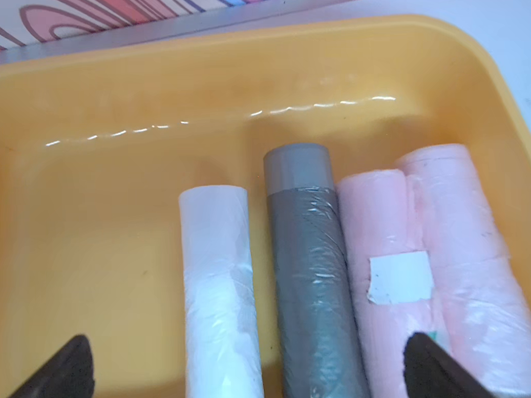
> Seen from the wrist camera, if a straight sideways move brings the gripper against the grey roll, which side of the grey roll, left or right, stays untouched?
right
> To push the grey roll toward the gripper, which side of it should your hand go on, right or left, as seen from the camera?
right
